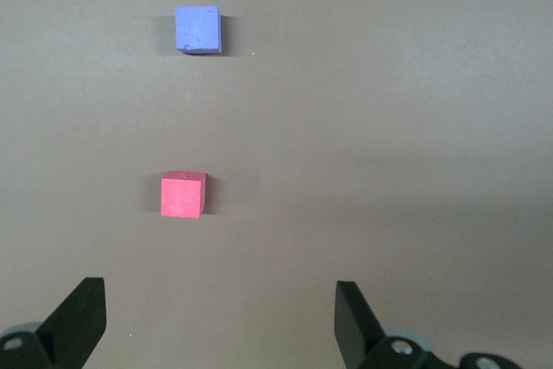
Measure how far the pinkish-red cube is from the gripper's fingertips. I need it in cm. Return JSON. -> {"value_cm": 43.6}
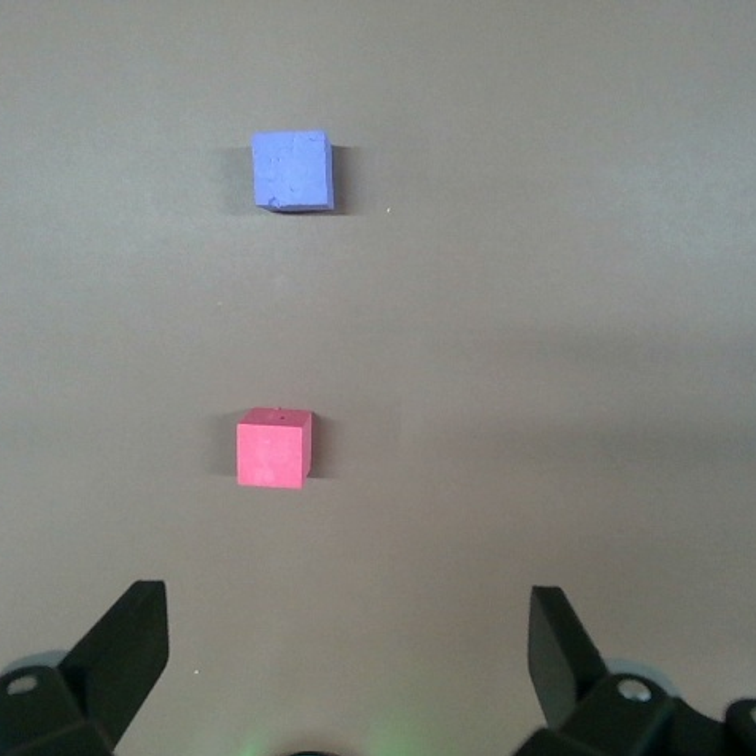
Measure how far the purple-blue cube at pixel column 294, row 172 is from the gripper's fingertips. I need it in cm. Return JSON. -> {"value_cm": 42.9}
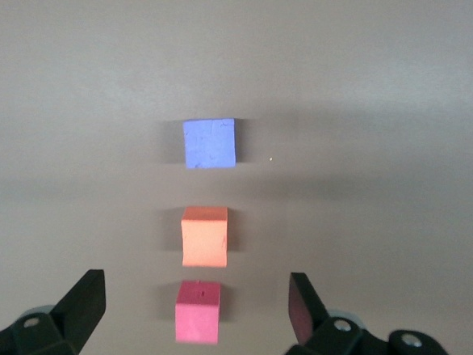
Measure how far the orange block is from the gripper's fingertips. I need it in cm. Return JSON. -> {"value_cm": 24.4}
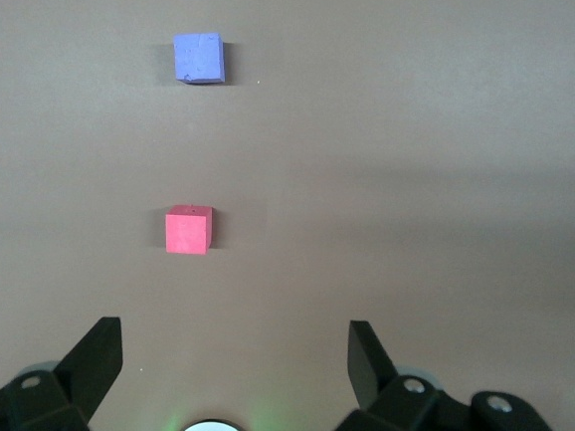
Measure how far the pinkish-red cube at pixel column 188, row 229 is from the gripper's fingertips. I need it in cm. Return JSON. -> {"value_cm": 41.4}
